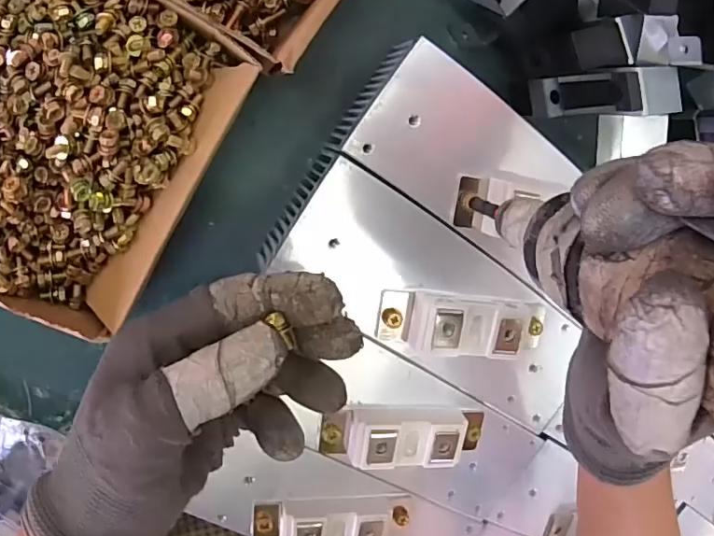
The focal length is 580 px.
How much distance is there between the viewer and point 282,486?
0.304 meters

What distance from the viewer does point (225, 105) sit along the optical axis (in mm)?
234

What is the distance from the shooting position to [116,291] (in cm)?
24.5

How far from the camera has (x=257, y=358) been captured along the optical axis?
0.606ft

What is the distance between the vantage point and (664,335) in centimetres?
10.7

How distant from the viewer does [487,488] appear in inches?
12.87

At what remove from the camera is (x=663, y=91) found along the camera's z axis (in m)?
0.261

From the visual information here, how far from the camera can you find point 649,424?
0.113 meters

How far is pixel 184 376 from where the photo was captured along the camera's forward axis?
176 millimetres
